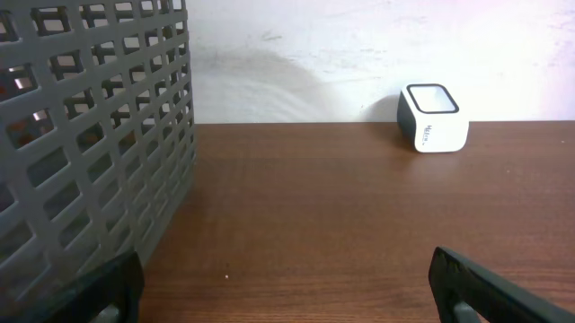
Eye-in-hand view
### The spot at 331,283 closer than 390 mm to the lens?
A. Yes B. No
A

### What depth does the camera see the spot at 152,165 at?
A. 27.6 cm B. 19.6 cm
A

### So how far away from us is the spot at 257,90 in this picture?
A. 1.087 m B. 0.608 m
B

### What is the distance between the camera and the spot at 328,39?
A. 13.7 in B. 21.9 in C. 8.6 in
B

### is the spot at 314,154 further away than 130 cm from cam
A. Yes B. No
B

